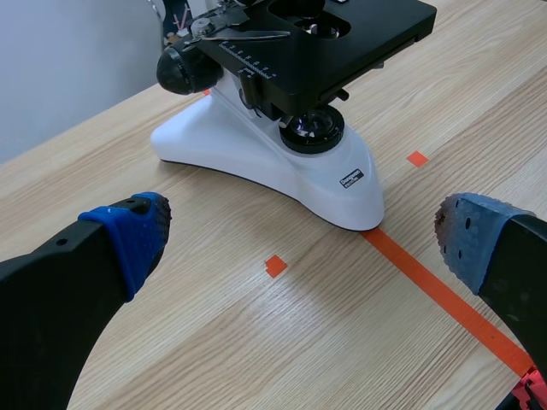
Distance between the surface at (295, 236) and the microscope at (282, 161) please
In centimeters, please. Just the number. Don't guess: give 'None' if it isn't shown.
=> 8.0
